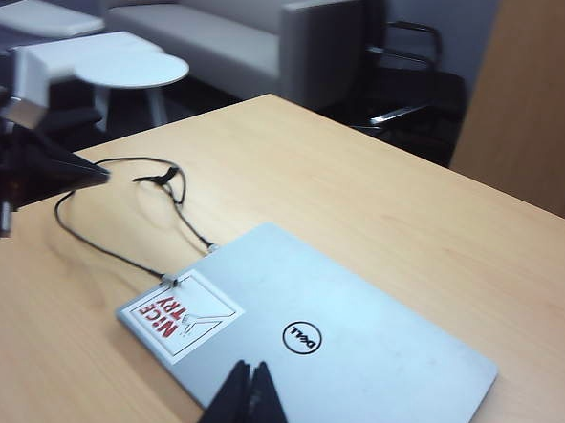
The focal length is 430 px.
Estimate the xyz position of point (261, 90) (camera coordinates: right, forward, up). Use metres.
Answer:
(-0.116, 2.403, 0.670)

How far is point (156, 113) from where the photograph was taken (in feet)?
7.31

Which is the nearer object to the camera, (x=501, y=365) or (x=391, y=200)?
(x=501, y=365)

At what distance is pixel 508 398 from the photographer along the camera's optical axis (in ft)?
1.38

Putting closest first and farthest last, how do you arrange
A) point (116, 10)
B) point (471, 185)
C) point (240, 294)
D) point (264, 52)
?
point (240, 294), point (471, 185), point (264, 52), point (116, 10)

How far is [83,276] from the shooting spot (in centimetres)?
52.0

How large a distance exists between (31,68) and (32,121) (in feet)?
0.13

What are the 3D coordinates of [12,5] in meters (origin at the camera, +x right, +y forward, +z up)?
(-1.986, 3.248, 1.522)

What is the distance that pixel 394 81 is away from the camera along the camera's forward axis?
2.25m

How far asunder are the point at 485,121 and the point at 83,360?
190.6 centimetres

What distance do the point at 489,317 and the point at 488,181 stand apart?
1.67m

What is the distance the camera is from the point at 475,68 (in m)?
2.33

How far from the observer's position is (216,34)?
282.4 cm

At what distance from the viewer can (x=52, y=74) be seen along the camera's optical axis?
7.100ft

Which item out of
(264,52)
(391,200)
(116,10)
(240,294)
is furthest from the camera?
(116,10)

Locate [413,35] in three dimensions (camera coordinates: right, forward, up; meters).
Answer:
(0.736, 2.433, 0.988)

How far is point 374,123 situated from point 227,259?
1713mm

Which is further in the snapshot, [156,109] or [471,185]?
[156,109]

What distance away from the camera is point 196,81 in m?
3.07

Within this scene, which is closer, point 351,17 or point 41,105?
point 41,105

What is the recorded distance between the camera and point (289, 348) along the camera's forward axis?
0.43 meters

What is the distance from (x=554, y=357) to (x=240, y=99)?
7.815 ft

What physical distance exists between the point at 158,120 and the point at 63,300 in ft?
6.21
